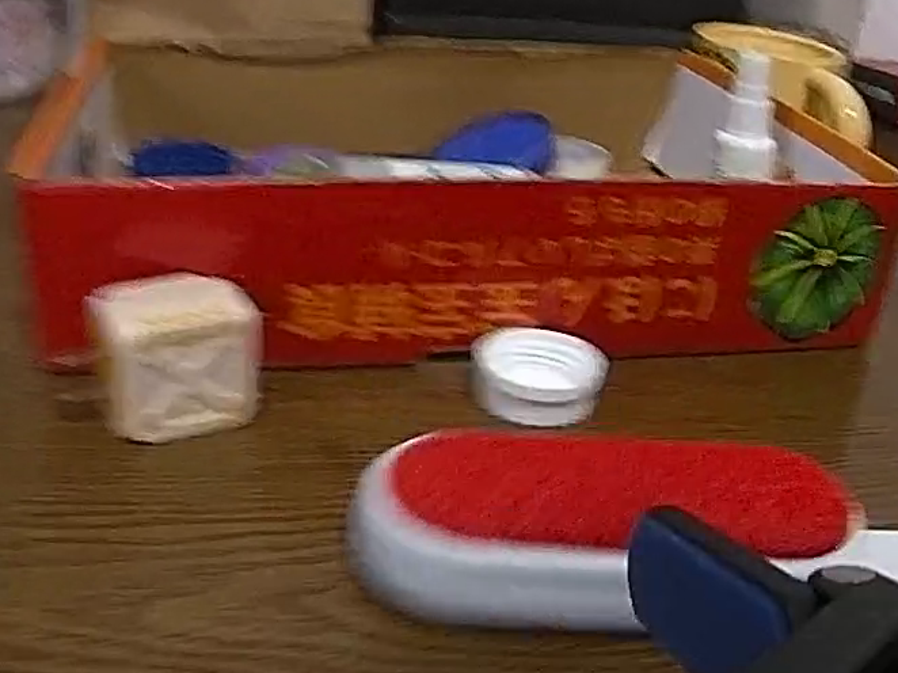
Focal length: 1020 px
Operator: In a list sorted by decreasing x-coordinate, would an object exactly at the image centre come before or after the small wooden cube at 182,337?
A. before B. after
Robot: A
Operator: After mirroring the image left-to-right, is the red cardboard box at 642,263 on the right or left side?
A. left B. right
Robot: A
